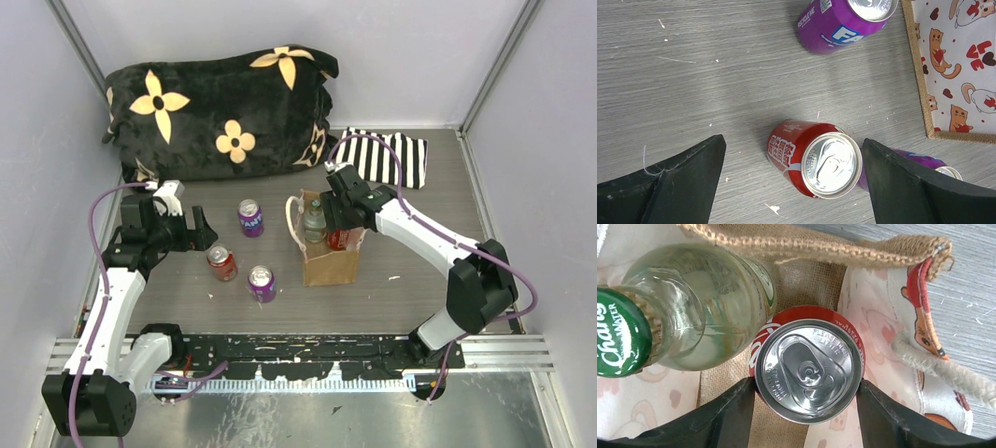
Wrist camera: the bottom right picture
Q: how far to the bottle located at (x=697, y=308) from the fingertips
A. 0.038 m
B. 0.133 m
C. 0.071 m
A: C
